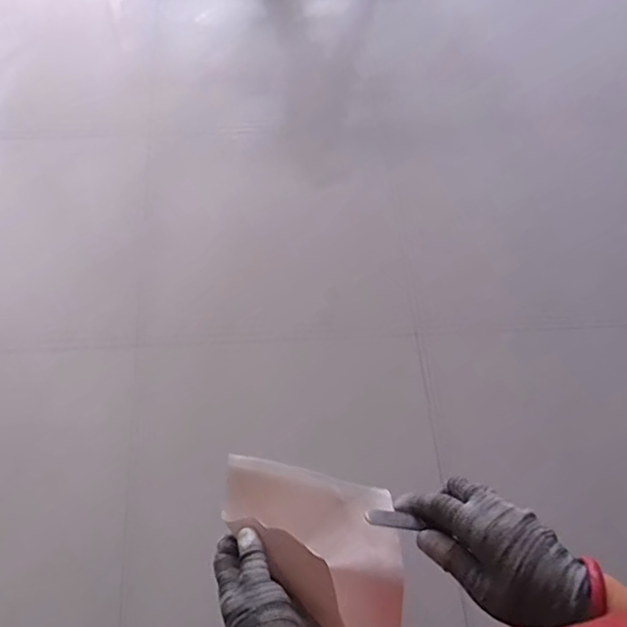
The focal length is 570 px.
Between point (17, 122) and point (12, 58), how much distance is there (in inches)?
11.34

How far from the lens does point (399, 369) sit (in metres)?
1.951

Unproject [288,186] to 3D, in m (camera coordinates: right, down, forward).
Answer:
(-0.092, -0.455, 2.061)

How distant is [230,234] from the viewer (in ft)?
6.618

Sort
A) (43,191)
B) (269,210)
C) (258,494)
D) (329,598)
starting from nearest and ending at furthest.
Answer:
(329,598) < (258,494) < (43,191) < (269,210)

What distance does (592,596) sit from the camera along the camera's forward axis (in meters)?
0.381

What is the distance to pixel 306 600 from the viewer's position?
457 mm

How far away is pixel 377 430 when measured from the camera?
203.3cm

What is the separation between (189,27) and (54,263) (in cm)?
94.6

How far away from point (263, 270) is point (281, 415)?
21.14 inches

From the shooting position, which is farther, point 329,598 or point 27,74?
point 27,74

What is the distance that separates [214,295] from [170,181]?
0.418 meters

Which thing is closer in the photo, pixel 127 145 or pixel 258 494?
pixel 258 494

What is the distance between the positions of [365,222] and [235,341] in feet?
2.063

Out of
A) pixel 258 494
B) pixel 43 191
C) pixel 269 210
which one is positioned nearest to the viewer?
pixel 258 494

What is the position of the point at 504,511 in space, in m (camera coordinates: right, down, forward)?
(0.138, 0.143, 0.414)

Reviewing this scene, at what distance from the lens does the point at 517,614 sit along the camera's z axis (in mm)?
382

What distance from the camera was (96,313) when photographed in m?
1.900

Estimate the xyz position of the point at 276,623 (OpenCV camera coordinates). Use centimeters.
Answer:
(-2.7, 22.3, 40.0)

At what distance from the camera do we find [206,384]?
6.686 feet

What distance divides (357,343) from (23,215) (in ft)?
3.805

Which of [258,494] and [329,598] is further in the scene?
[258,494]

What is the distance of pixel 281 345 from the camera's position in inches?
81.47
